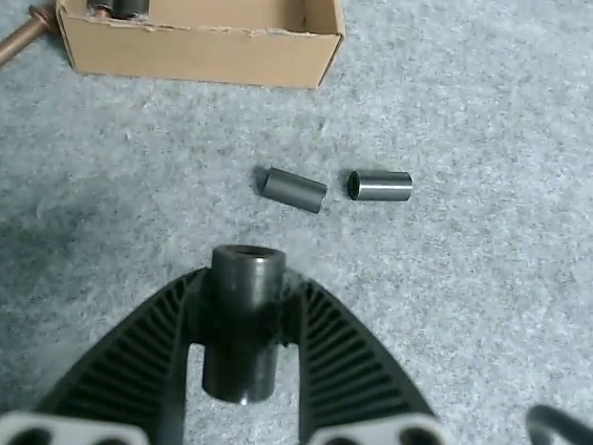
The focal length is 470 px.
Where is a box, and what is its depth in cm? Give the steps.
Pixel: (199, 41)
Opposite edges: (57, 14), (342, 14)
Size in pixels = 342 - 57 = 285 px
Real size ≈ 15.2 cm
Depth = focal length × real size / size in pixels = 470 × 15.2 / 285 = 25.1 cm
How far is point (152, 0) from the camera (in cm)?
31.4
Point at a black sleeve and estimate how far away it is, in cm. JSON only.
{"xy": [248, 335], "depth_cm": 10.7}
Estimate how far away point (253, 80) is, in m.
0.299
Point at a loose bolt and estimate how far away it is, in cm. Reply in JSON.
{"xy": [0, 46], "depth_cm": 26.7}
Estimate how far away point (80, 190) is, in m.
0.253
